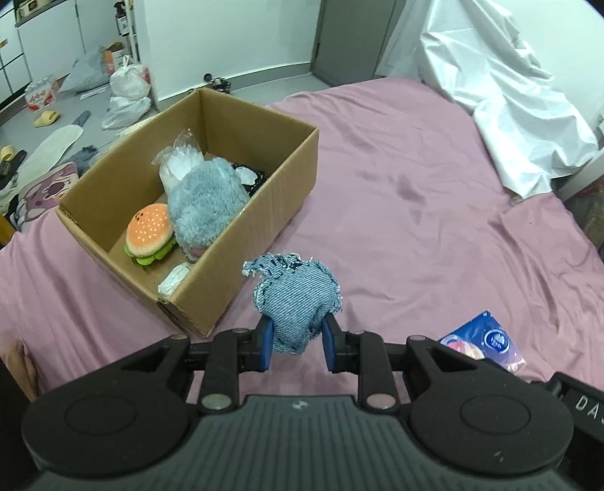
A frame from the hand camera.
Guess how far point x=323, y=133 is from the lens. Use inches. Answer in a sentence.
Answer:
It's about 14.5 inches away.
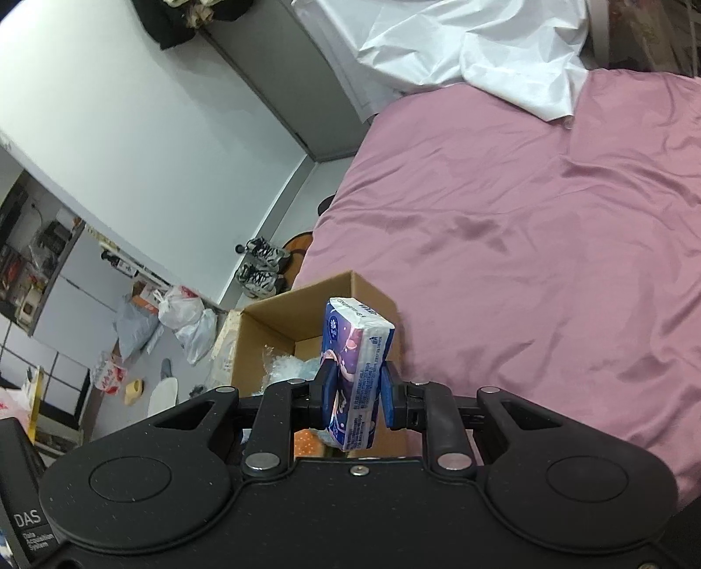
Guess how far point x=608, y=97 is from the lens. Use inches. Answer in a sentence.
Answer:
It's about 12.2 inches away.
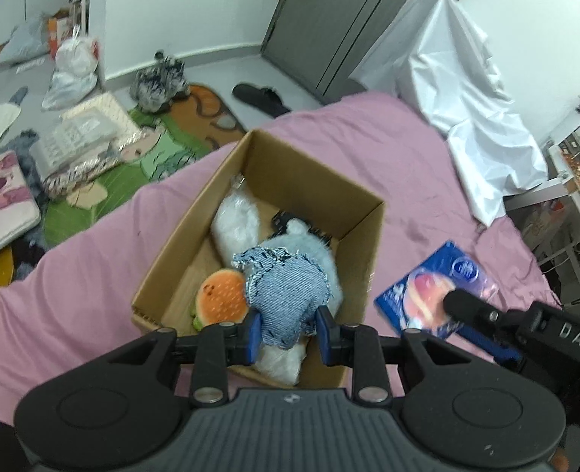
Guess how far point x=459, y=123 is from the lens. Use inches. Answer in a sentence.
Answer:
It's about 23.3 inches away.
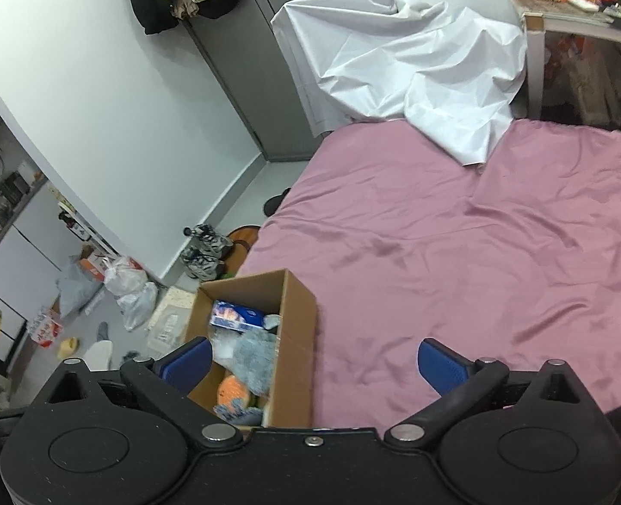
Guess how far point x=69, y=200 is from the lens. Use inches. Answer in a sentence.
Answer:
It's about 41.9 inches away.
